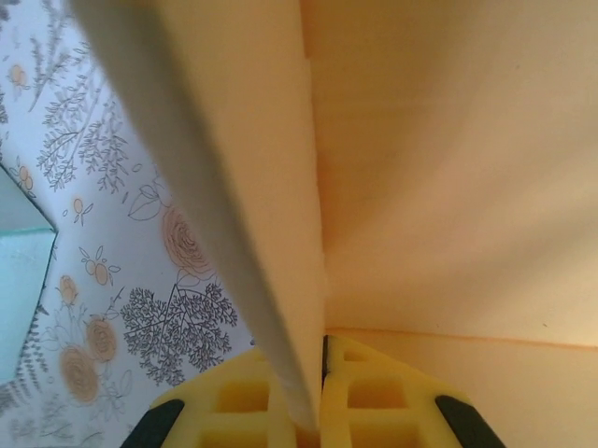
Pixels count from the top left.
Comparing the spot at [197, 281] and the paper box at [420, 187], the more distant object is the spot at [197, 281].
The image puts the spot at [579, 203] at a depth of 4.1 inches.
The spot at [485, 202] appears at a camera distance of 4.5 inches.
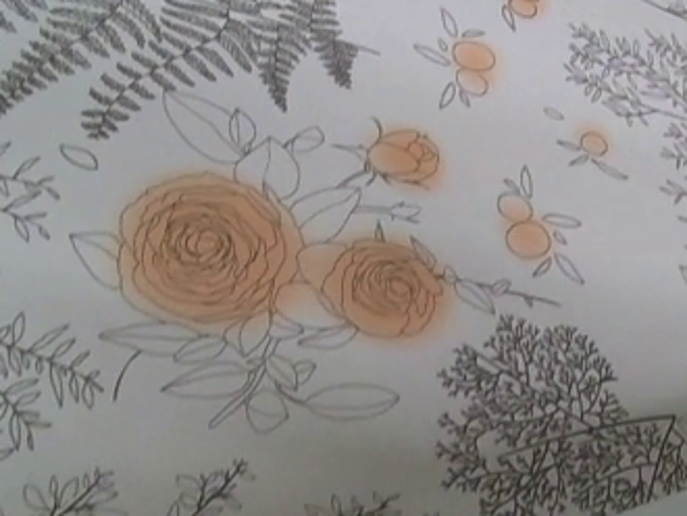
Comparing the spot at [15, 250] and the spot at [442, 107], the more distant object is the spot at [442, 107].
The image puts the spot at [459, 109] at a depth of 9.1 inches.
The spot at [681, 275] appears at a camera distance of 8.5 inches.
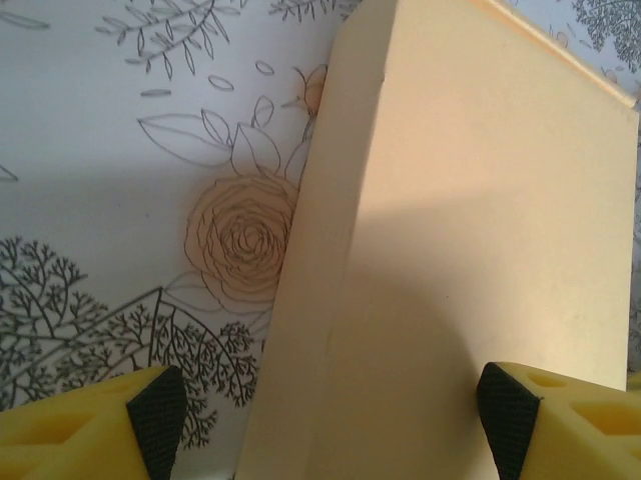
Comparing the spot at [237, 154] and the spot at [461, 218], the more distant object is the spot at [237, 154].
The image puts the tablecloth at [89, 151] at a depth of 3.9 inches.
The spot at [24, 318] appears at a camera distance of 3.5 inches.
